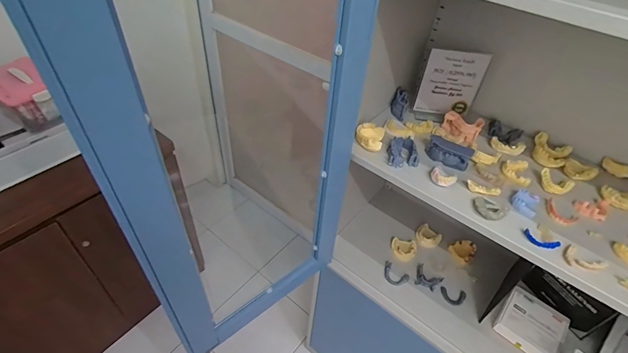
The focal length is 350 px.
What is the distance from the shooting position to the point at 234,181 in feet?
6.975

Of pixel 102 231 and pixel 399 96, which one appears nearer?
pixel 399 96

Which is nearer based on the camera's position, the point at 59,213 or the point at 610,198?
the point at 610,198

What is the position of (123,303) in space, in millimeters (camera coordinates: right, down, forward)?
(-772, 513, 1422)

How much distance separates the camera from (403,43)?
2.498ft

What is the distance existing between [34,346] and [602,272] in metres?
1.653

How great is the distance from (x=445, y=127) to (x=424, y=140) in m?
0.071

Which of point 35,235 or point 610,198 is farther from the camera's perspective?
point 35,235

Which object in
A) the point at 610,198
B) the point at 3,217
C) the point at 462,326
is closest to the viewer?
the point at 610,198

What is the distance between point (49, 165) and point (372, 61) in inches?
40.36

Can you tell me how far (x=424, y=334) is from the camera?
930 millimetres

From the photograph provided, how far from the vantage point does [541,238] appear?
61.6 centimetres

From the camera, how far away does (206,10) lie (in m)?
1.426

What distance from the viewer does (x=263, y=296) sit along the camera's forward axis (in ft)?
2.885

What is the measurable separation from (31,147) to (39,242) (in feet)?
0.923

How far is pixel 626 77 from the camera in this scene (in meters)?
0.666

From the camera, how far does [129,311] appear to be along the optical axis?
1.468 m

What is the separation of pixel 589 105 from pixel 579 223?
0.846 feet

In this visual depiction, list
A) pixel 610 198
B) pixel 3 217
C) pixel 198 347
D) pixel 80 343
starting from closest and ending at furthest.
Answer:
pixel 610 198
pixel 198 347
pixel 3 217
pixel 80 343

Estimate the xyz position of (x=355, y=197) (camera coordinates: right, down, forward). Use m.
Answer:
(0.137, 0.071, 1.175)

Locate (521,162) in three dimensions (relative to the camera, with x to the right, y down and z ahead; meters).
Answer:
(0.437, -0.030, 0.739)

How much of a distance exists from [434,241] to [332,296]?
1.775 ft

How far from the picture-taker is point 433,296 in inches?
37.50
